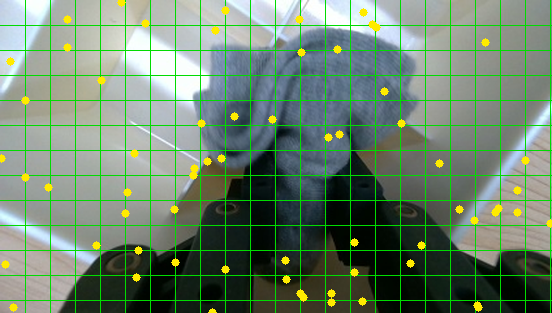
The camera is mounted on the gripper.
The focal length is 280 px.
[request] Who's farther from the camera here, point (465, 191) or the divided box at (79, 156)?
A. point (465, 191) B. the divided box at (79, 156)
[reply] B. the divided box at (79, 156)
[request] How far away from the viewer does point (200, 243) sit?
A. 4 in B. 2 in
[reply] B. 2 in
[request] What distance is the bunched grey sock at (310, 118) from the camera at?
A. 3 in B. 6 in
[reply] A. 3 in
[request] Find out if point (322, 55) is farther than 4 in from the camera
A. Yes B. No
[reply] B. No
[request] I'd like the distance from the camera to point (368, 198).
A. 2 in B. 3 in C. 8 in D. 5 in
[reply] B. 3 in
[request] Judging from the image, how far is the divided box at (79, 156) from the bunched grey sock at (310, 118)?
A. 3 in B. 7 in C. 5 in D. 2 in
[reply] A. 3 in
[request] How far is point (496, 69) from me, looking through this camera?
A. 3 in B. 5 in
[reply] A. 3 in
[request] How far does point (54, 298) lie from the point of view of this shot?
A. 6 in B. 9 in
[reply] A. 6 in
